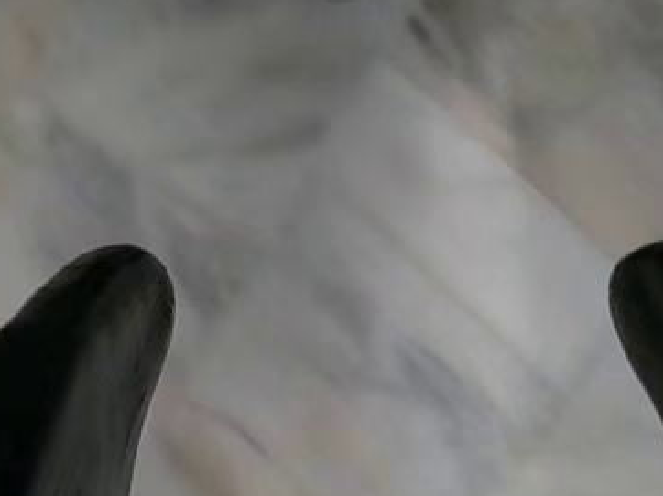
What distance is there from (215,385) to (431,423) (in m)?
0.192

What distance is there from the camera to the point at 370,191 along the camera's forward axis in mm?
680

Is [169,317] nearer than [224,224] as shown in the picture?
Yes

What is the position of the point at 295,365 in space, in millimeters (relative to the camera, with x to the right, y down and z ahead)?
(-33, 104, 650)

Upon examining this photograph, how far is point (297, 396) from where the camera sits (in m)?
0.644

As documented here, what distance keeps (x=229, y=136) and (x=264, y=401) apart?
258mm

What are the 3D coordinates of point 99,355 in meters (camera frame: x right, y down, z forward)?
(-0.024, 0.011, 0.073)

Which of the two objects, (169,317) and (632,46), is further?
(632,46)

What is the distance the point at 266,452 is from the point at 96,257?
57.1 cm

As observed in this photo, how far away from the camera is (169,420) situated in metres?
0.648

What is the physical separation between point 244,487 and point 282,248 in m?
0.216

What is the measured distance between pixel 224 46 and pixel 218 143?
0.111m

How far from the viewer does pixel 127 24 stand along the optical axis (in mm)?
783

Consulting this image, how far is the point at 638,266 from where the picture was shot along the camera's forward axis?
10.2cm

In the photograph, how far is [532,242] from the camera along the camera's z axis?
0.656 meters

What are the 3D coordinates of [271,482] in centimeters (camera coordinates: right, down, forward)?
(-5.3, 20.4, 63.1)

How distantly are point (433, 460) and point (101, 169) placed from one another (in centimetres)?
42.0

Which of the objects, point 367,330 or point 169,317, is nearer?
point 169,317

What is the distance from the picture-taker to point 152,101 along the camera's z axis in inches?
29.33

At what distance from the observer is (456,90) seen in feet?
2.268

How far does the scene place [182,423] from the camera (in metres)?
0.646
